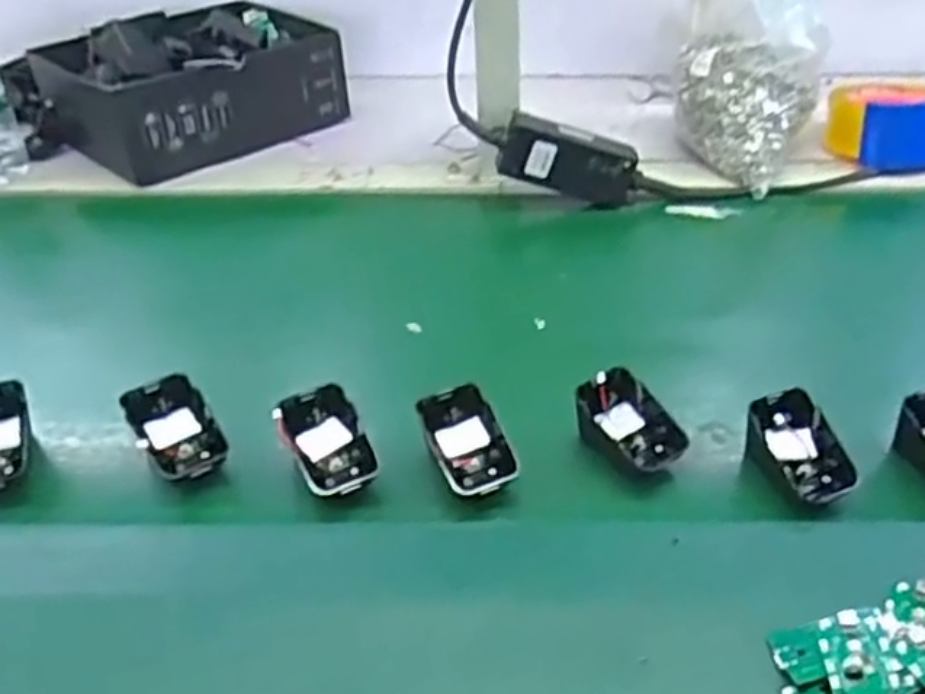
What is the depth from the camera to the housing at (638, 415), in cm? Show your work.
Edge pixels: (586, 380), (664, 470)
True span parallel to the image plane ≈ 7.2 cm
Span in pixels = √((664 − 586)² + (470 − 380)²) = 119 px
Focal length ≈ 920 px
Distance = focal length × true span / span in pixels = 920 × 7.2 / 119 = 55.7 cm
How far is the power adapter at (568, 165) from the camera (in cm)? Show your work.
Edge pixels: (504, 141), (634, 183)
True span parallel to the image plane ≈ 11.8 cm
Span in pixels = √((634 − 504)² + (183 − 141)²) = 137 px
Distance = focal length × true span / span in pixels = 920 × 11.8 / 137 = 79.2 cm
